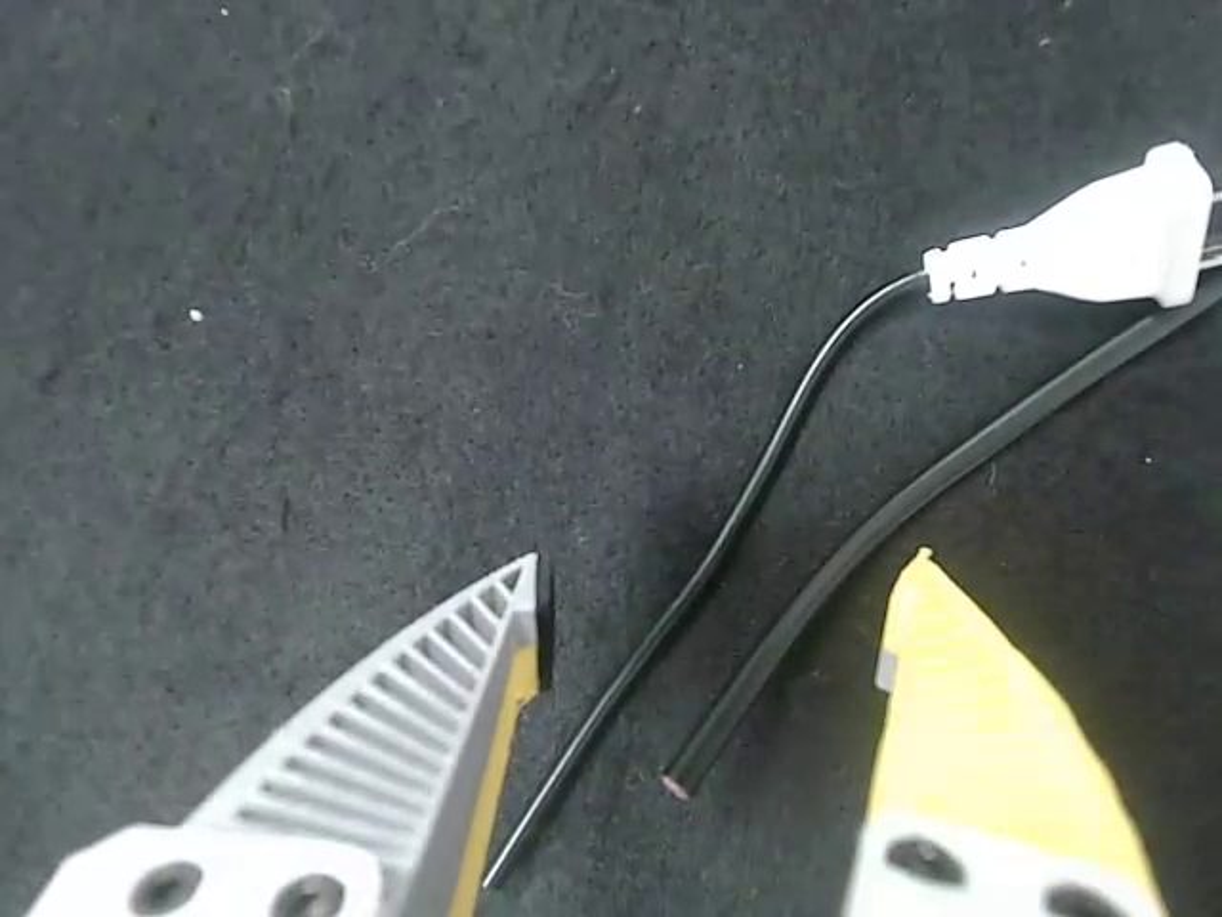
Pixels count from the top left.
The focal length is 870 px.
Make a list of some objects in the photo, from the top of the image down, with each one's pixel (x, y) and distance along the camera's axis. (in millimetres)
- white power plug: [1140, 232]; 134 mm
- black cable: [684, 774]; 152 mm

